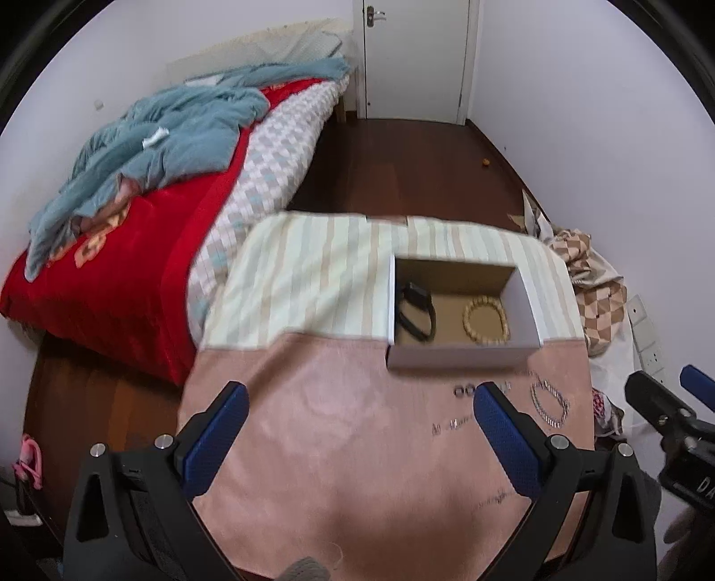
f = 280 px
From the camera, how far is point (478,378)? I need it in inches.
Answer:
12.3
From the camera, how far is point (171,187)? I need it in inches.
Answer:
20.3
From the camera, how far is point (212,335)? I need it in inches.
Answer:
13.6
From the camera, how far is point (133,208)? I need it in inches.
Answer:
18.8
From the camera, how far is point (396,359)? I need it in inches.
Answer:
11.9
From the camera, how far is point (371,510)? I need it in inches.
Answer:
9.2
